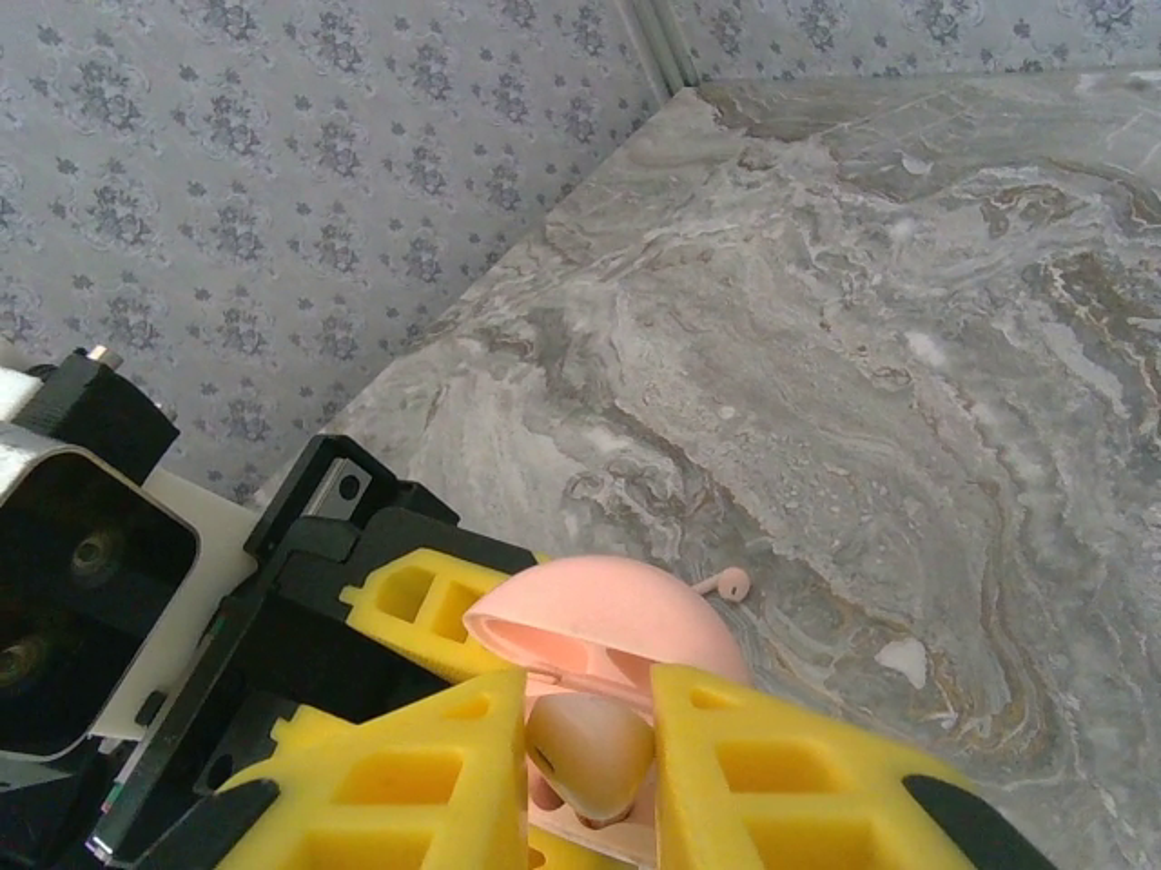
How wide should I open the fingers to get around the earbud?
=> 0.017 m
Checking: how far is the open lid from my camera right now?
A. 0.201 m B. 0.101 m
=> B. 0.101 m
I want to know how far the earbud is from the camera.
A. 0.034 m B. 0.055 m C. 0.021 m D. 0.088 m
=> D. 0.088 m
